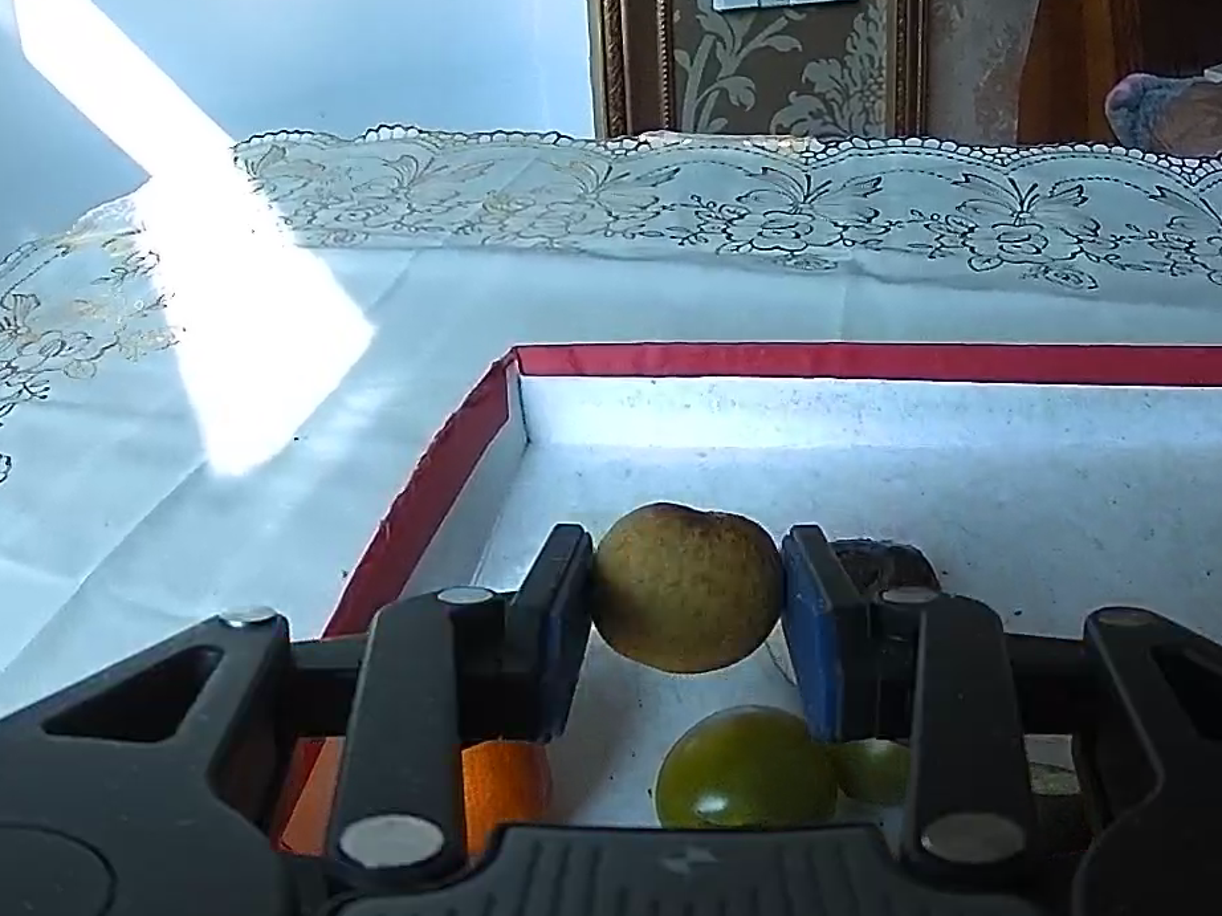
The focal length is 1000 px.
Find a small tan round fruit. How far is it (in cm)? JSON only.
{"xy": [684, 586], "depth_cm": 13.9}
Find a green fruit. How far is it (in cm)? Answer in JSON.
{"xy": [744, 765], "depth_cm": 16.5}
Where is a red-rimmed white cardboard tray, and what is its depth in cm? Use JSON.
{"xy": [1060, 484], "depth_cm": 28.1}
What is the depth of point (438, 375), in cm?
36.7
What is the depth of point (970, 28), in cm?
116.4
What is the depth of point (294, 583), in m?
0.26
